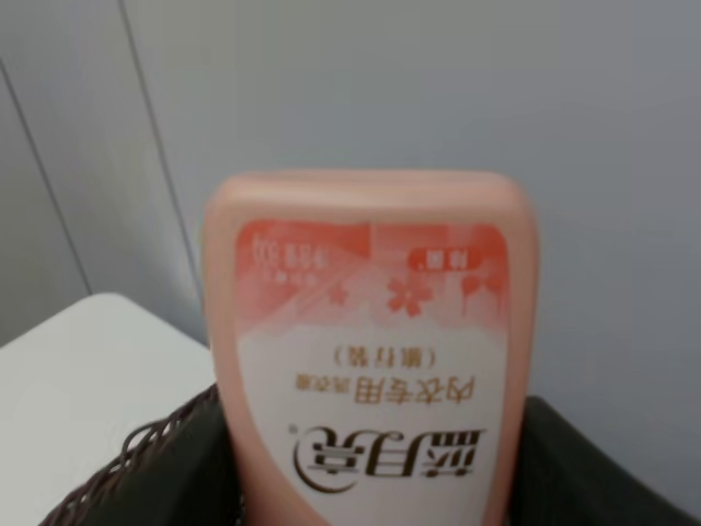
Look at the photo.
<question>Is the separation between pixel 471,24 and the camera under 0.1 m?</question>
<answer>no</answer>
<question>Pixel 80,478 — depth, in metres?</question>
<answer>0.438</answer>
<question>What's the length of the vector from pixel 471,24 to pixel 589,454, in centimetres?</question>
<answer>22.6</answer>
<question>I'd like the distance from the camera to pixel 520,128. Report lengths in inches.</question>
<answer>11.6</answer>
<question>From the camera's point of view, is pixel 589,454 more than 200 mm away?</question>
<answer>no</answer>
